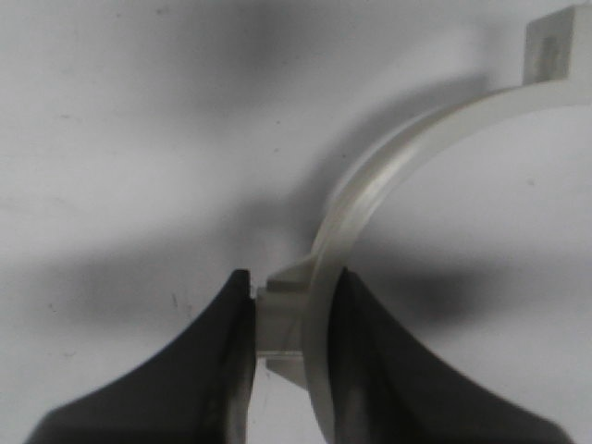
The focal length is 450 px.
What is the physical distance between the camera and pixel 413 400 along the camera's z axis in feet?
0.22

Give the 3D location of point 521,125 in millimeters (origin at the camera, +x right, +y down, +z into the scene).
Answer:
(68, -23, 139)

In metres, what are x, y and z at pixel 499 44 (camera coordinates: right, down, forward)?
(0.058, -0.045, 0.131)

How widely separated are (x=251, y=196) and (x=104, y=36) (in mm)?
57

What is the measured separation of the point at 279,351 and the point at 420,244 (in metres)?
0.06

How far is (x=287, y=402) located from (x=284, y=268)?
6.0cm

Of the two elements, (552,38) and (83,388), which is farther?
(83,388)

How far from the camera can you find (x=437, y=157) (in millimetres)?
137

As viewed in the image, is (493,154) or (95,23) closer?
(95,23)

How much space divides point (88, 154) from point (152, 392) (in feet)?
0.26

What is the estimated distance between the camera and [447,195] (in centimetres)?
14.1

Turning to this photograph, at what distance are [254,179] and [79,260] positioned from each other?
55 mm

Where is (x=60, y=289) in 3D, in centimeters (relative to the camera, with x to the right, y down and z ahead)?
(-6.9, 2.6, 13.3)

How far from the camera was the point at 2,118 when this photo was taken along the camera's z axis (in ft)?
0.39

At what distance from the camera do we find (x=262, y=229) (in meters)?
0.14

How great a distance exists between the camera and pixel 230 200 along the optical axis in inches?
5.23

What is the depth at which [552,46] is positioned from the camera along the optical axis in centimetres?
11.2

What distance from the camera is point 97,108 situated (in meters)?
0.12

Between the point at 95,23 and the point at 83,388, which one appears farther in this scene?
the point at 83,388

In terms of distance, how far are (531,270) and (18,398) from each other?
0.548 feet

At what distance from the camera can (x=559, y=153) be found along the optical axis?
14.3 cm
